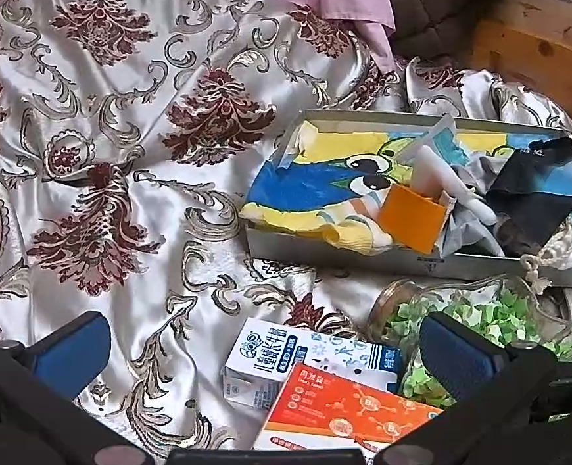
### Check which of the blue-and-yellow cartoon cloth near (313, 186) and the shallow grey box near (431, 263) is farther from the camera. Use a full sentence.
Of the blue-and-yellow cartoon cloth near (313, 186) and the shallow grey box near (431, 263), the one farther from the camera is the blue-and-yellow cartoon cloth.

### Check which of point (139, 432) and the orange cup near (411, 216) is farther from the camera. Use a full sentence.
Of point (139, 432) and the orange cup near (411, 216), the one farther from the camera is the orange cup near (411, 216).

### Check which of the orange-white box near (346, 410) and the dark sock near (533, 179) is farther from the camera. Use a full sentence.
Of the orange-white box near (346, 410) and the dark sock near (533, 179), the one farther from the camera is the dark sock.

